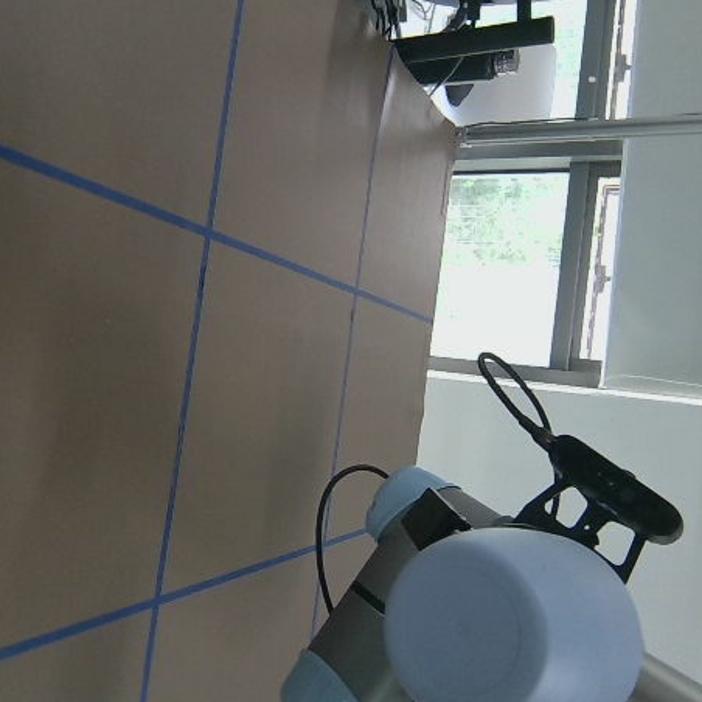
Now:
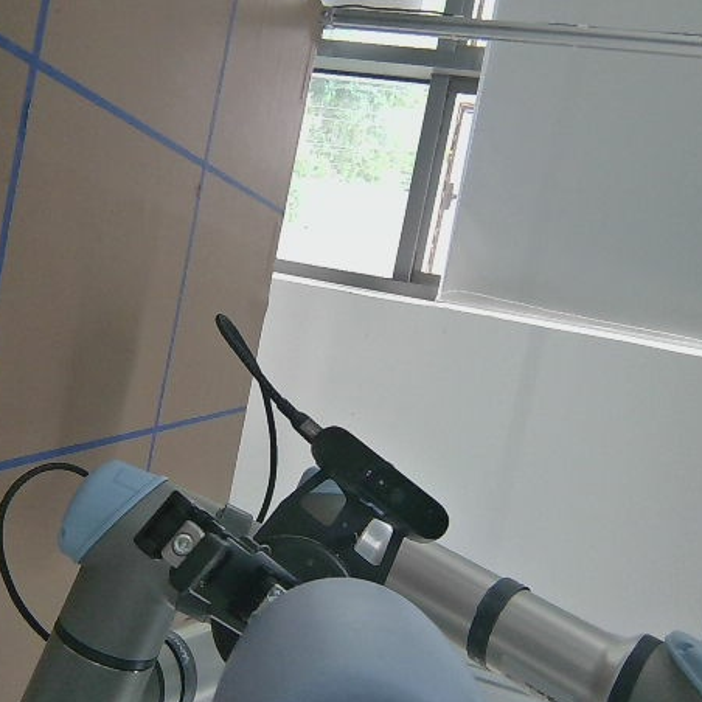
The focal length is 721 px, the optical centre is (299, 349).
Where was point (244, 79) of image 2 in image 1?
[387, 208]
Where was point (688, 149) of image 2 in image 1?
out of view
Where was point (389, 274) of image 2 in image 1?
[545, 362]
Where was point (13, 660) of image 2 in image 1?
out of view
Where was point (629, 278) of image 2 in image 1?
out of view
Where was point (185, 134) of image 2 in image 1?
[337, 267]
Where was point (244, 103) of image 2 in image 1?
[388, 229]
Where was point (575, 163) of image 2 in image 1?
out of view
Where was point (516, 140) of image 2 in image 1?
[669, 218]
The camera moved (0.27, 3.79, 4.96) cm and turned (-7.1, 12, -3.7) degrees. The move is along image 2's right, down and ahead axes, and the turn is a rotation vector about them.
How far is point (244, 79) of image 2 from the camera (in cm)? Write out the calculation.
Match in image 1: (387, 208)
Lens distortion: small
Corrected for the turn = (387, 208) rotated by (7.1, -12, 3.7) degrees = (248, 114)
Parallax in y = 114 - 79 = 35 px
Pixels from centre = 114 - 349 = -235 px
Depth = (focal length * move down - pixels from centre * move ahead) / parallax = (721 * 3.79 - (-235) * 4.96) / 35 = (2732.59 - (-1165.6)) / 35 = 3898.19 / 35 = 111.4 cm
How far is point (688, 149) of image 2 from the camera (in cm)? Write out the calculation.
Match in image 1: out of view, so can't triangulate
Estimated depth ~ 226.8 cm
